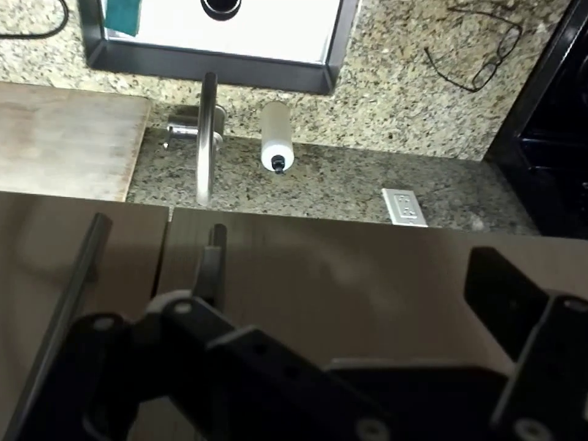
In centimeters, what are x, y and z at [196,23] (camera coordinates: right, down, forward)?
(-22.2, -44.8, 101.0)

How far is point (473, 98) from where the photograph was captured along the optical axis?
3.301 feet

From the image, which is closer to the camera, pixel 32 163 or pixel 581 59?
pixel 32 163

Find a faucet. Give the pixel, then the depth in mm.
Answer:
(206,141), 642 mm

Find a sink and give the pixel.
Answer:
[213, 64]

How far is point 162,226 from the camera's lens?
37.6 centimetres

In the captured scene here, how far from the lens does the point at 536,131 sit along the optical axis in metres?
1.01

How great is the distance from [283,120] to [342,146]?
0.619 feet

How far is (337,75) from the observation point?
0.96 meters

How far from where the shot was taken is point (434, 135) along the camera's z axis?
106.3 centimetres

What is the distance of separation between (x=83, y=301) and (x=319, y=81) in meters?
0.83

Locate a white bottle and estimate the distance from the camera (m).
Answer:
(277,138), 0.870 m

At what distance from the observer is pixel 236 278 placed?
0.35 meters

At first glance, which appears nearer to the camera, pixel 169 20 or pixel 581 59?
pixel 581 59

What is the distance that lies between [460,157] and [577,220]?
1.025 feet

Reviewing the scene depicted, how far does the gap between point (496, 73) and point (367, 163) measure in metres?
0.32

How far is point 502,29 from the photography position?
0.91m

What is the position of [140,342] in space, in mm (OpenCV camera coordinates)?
(-38, 30, 108)

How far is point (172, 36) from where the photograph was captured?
1.02 meters

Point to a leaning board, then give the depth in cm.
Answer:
(34, 141), 80.3 cm

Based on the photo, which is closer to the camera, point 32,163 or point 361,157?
point 32,163
